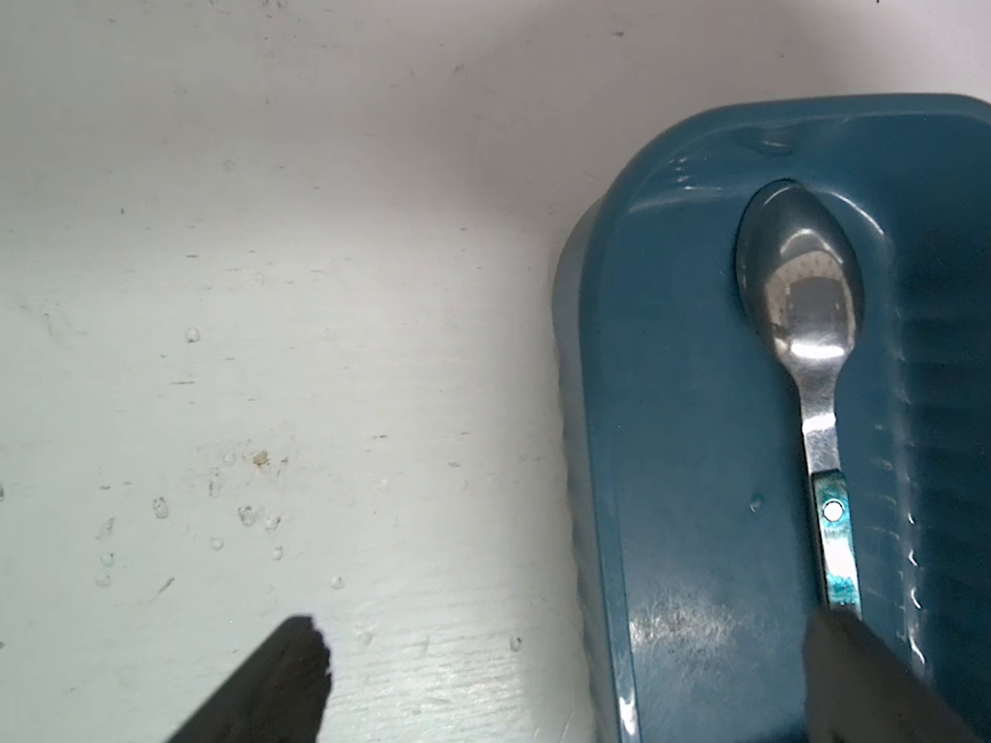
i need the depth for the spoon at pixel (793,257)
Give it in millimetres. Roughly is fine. It's about 224 millimetres away.
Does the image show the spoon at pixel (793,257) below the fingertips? No.
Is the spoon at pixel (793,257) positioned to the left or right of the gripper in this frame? right
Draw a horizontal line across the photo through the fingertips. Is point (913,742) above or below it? In the photo, point (913,742) is below the fingertips.
